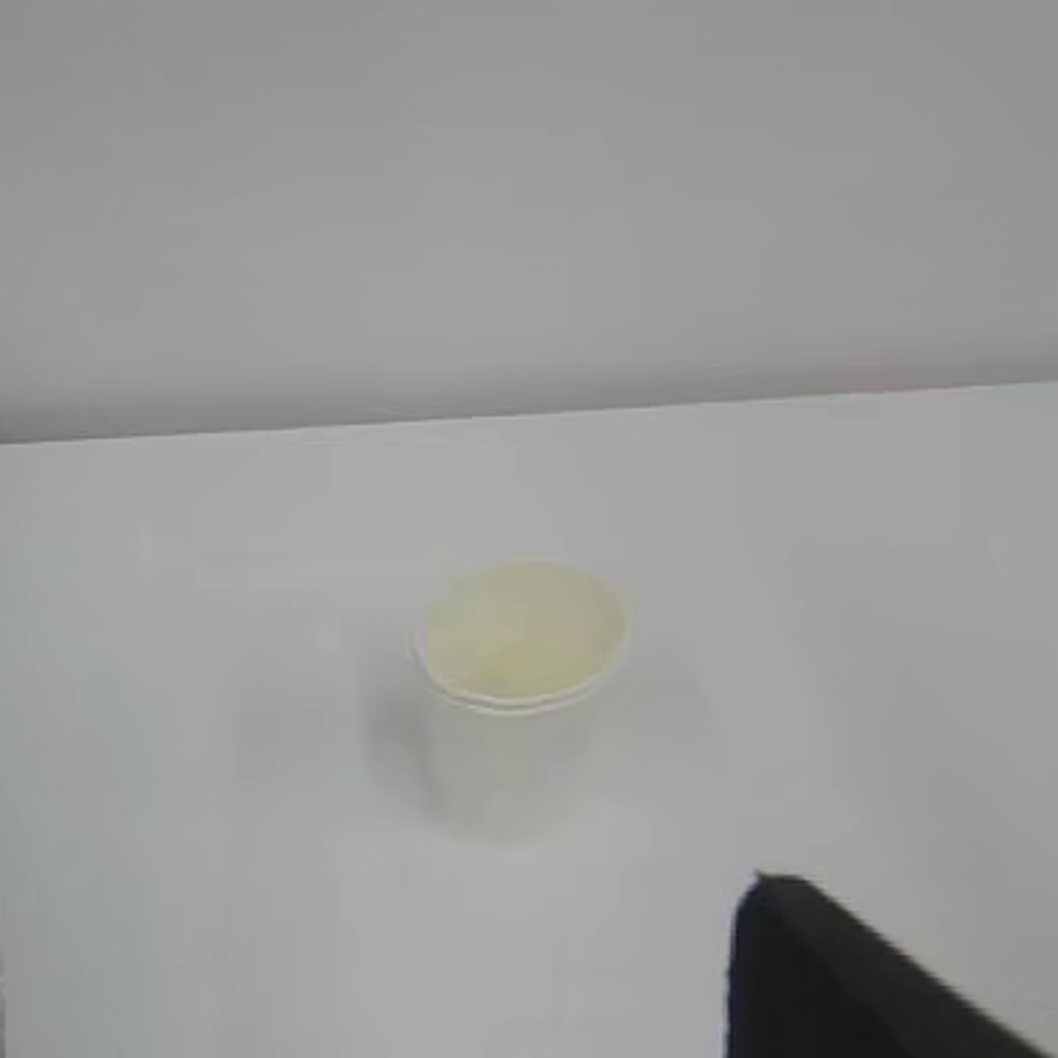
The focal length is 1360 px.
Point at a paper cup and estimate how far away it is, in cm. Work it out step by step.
Position in the image: (520, 640)
Edge pixels: (469, 832), (545, 562)
Size in the image = √((545 - 469)² + (832 - 562)²) = 280 px
Real size ≈ 10.1 cm
Depth = focal length · real size / size in the image = 1360 · 10.1 / 280 = 49.1 cm
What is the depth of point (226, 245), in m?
0.637
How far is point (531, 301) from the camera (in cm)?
66.7
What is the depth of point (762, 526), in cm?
62.3
